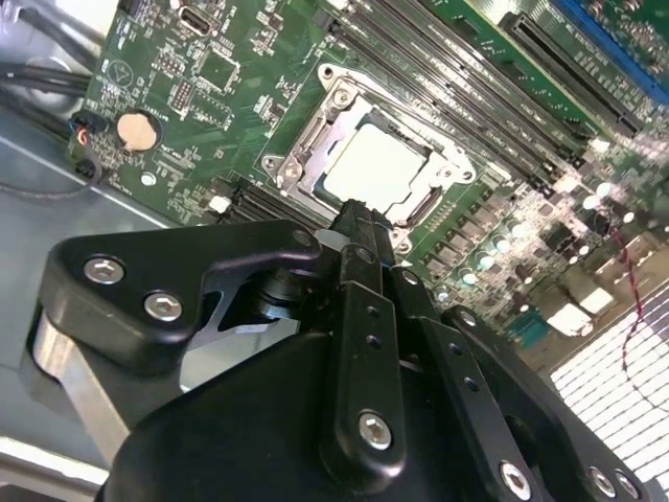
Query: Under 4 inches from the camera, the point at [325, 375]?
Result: Yes.
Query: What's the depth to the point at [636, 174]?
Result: Roughly 9.1 inches from the viewpoint.
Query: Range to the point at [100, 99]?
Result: 8.3 inches or so.
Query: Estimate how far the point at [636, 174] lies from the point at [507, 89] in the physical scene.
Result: Best guess: 3.7 inches.
